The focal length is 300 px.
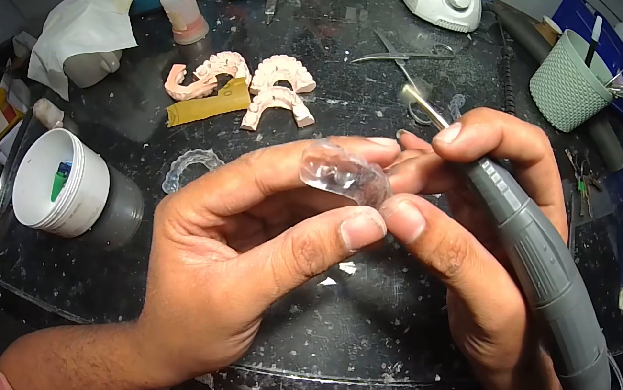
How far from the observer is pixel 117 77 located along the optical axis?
29.5 centimetres

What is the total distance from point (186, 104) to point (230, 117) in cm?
4.8

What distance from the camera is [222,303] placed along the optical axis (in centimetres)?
9.9

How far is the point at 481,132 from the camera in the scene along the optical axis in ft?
0.283

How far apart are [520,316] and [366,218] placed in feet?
0.259

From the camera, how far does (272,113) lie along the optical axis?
26.7cm

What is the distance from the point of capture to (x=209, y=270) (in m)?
0.108

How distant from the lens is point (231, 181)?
0.339ft

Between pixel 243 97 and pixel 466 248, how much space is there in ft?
0.769

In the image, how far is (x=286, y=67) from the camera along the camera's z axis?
270 mm

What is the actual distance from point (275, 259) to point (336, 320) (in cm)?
13.1

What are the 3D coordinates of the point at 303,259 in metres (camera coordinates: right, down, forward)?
(-0.003, 0.023, 0.102)

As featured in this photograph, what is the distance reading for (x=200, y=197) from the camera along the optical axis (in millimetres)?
107

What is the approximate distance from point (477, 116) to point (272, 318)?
18.9cm

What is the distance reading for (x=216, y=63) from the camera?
0.894ft

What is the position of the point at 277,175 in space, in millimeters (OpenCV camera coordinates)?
(-12, -7, 102)

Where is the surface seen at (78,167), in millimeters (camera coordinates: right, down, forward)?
(-189, -31, 187)
